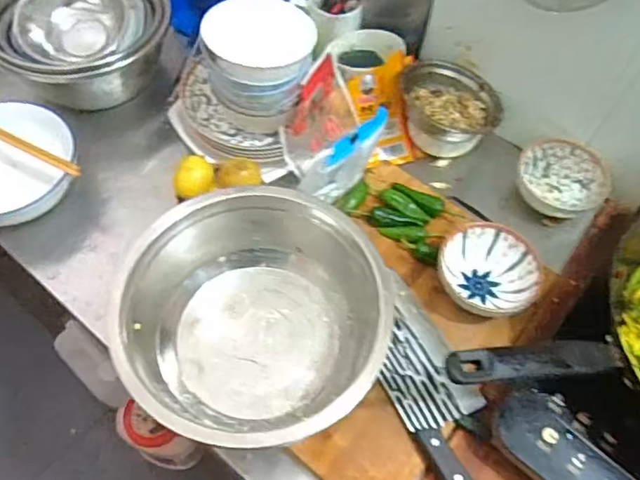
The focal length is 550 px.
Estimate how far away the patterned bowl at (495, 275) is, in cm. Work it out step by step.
Edges: (436, 268), (540, 268)
True size ≈ 12.5 cm
Size in pixels = 540 - 436 = 104 px
Depth = focal length · true size / size in pixels = 550 · 12.5 / 104 = 66.1 cm
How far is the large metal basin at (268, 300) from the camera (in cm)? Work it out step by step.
Edges: (109, 316), (393, 316)
True size ≈ 30.3 cm
Size in pixels = 393 - 109 = 284 px
Depth = focal length · true size / size in pixels = 550 · 30.3 / 284 = 58.7 cm
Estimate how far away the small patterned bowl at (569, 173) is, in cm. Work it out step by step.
Edges: (515, 178), (610, 178)
True size ≈ 13.2 cm
Size in pixels = 610 - 515 = 95 px
Depth = focal length · true size / size in pixels = 550 · 13.2 / 95 = 76.4 cm
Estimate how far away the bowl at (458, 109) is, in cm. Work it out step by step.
Edges: (404, 109), (503, 109)
True size ≈ 14.2 cm
Size in pixels = 503 - 404 = 99 px
Depth = focal length · true size / size in pixels = 550 · 14.2 / 99 = 78.9 cm
